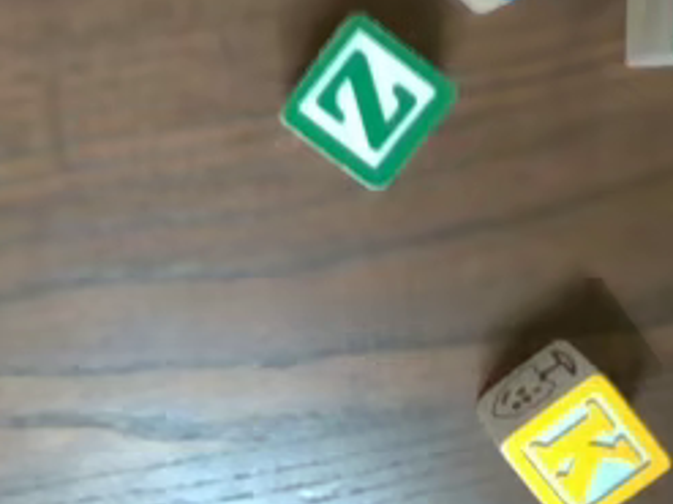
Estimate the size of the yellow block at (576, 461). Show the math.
Actual span ≈ 3.0 cm
Edges: (536, 493), (635, 417)
Span in pixels = √((635 − 536)² + (493 − 417)²) = 125 px
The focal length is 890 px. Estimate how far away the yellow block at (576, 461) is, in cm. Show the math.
Distance from the camera = focal length × actual span / span in pixels = 890 × 3.0 / 125 = 21.4 cm
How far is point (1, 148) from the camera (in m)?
0.239
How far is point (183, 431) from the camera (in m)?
0.248
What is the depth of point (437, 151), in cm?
23.3
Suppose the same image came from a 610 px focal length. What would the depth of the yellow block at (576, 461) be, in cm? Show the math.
Distance from the camera = focal length × actual span / span in pixels = 610 × 3.0 / 125 = 14.6 cm
